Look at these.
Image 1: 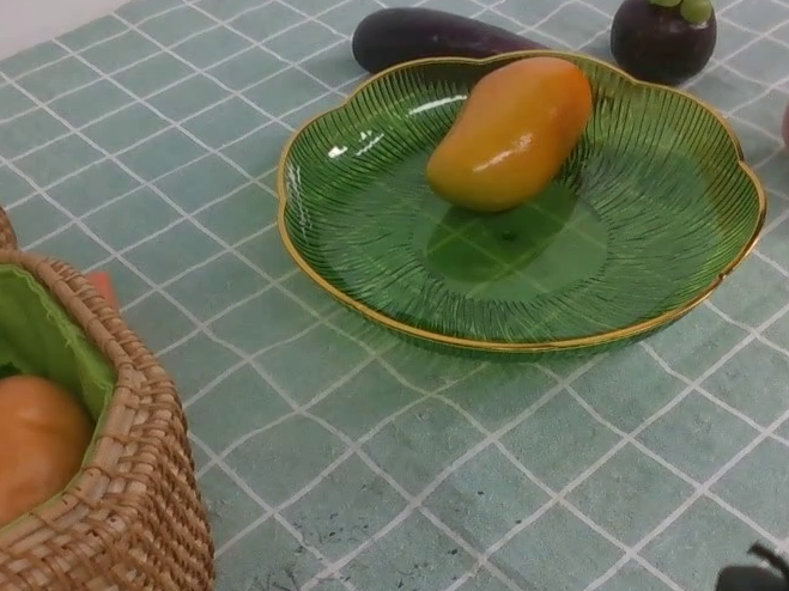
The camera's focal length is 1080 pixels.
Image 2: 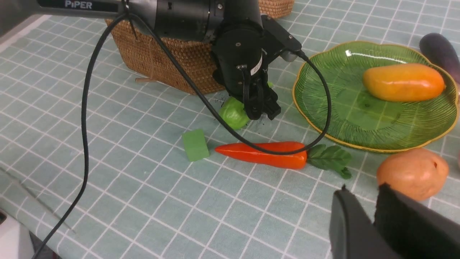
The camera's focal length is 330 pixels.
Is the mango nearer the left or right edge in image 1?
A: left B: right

B

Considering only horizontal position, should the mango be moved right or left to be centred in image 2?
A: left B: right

A

